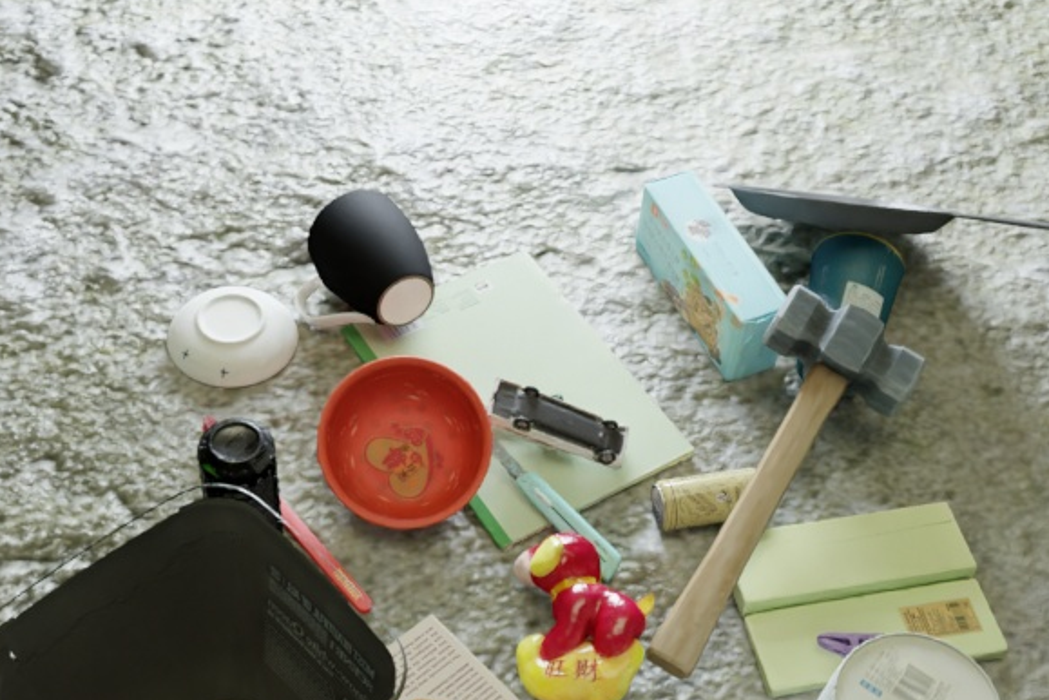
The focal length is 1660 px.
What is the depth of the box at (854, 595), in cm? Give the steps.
Edges: (740, 613), (977, 571)
Physical size parallel to the image plane ≈ 17.8 cm
Apparent size = √((977 − 740)² + (613 − 571)²) = 241 px
Distance from the camera = focal length × physical size / apparent size = 1660 × 17.8 / 241 = 122.6 cm
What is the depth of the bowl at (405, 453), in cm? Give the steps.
Edges: (317, 442), (493, 442)
Physical size parallel to the image plane ≈ 13.2 cm
Apparent size = 493 − 317 = 176 px
Distance from the camera = focal length × physical size / apparent size = 1660 × 13.2 / 176 = 124.5 cm
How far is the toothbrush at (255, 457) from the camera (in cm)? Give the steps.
Edges: (202, 454), (370, 596)
Physical size parallel to the image plane ≈ 16.3 cm
Apparent size = √((370 − 202)² + (596 − 454)²) = 220 px
Distance from the camera = focal length × physical size / apparent size = 1660 × 16.3 / 220 = 123.0 cm
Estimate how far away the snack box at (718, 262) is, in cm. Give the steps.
Edges: (648, 182), (775, 364)
Physical size parallel to the image plane ≈ 18.5 cm
Apparent size = √((775 − 648)² + (364 − 182)²) = 222 px
Distance from the camera = focal length × physical size / apparent size = 1660 × 18.5 / 222 = 138.3 cm
